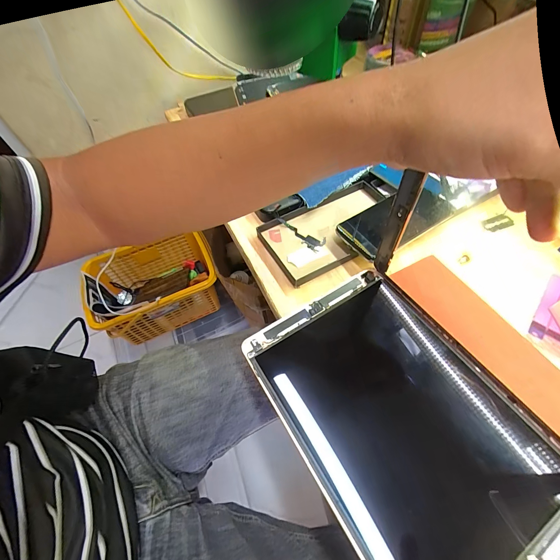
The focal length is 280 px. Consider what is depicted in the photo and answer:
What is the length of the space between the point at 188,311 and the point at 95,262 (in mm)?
289

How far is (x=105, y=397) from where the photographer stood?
0.38m

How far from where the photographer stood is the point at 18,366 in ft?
0.98

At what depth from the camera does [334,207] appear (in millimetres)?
391

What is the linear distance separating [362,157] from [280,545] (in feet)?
1.47

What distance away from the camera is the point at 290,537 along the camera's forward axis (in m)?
0.36

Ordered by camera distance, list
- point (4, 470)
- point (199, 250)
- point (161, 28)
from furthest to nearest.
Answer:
point (199, 250) → point (161, 28) → point (4, 470)

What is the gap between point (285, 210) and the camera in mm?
369

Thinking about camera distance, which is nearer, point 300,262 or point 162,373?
point 300,262

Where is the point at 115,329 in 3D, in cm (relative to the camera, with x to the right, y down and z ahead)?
(-43.1, 12.9, 74.3)

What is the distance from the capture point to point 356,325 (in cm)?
40.1

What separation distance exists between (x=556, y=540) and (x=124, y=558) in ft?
1.15

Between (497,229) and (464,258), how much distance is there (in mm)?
70

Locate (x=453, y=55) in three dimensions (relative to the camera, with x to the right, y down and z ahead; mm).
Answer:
(69, -89, 112)

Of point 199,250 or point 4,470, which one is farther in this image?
point 199,250

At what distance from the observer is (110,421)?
35.4cm

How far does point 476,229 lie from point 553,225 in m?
0.22

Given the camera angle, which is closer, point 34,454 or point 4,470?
point 4,470

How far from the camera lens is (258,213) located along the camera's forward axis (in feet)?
1.19

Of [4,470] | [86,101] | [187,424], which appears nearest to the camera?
[4,470]

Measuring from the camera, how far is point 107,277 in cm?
85.6

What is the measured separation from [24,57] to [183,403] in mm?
573

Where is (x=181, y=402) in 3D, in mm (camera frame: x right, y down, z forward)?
(-129, 160, 370)
